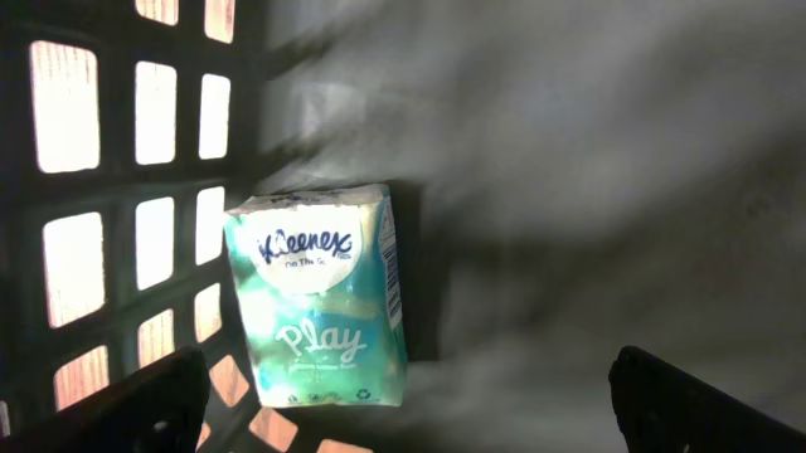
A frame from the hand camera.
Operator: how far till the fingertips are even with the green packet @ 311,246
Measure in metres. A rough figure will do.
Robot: 0.04 m
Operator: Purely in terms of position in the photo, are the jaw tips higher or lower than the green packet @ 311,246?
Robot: lower
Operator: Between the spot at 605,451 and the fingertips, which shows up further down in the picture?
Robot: the spot at 605,451
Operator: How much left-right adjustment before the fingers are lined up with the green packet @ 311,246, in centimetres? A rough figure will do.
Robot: left: 3 cm
